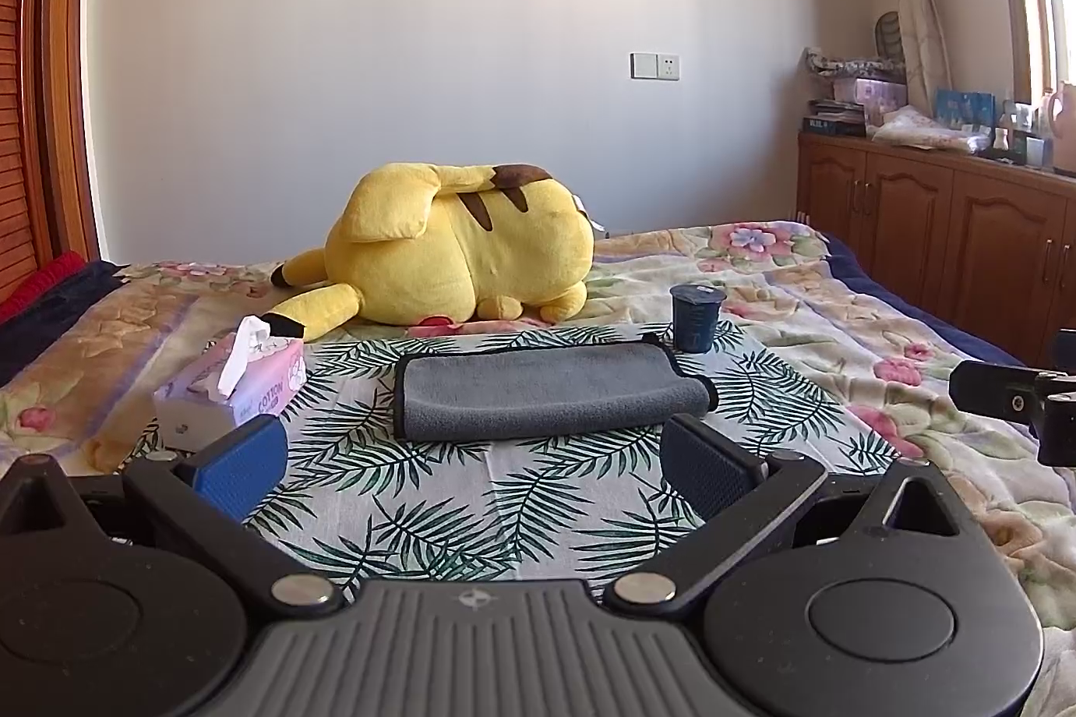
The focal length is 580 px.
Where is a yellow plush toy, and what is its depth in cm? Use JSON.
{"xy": [422, 242], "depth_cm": 76.6}
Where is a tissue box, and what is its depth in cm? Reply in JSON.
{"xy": [192, 418], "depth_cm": 43.7}
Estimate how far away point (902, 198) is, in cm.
131.7
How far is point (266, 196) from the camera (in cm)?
175.1
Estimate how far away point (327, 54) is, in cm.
163.8
